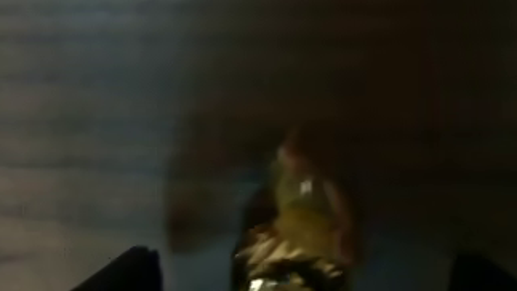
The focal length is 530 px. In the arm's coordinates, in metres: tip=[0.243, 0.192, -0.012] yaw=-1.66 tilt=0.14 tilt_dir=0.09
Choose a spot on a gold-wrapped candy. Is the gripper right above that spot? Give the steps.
Gold-wrapped candy: at (290, 263)
Where the gripper would land: (314, 252)
Gap right in the image ≈ -0.004 m
Gap up in the image ≈ 0.002 m
Image right, in the arm's axes = (cos(yaw), sin(yaw)) = (cos(-1.66), sin(-1.66)) = (-0.089, -0.996)
Image up, in the arm's axes = (-sin(yaw), cos(yaw)) = (0.996, -0.089)
Move = gap right × image right + gap up × image up = -0.004 × (-0.089, -0.996) + 0.002 × (0.996, -0.089) = (0.002, 0.004) m
Goal = tip + move = (0.243, 0.192) + (0.002, 0.004) = (0.245, 0.196) m
Distance to move = √(0.002² + 0.004²) = 0.004 m
Lined up (within 0.02 m)? 0.004 < 0.02, so yes
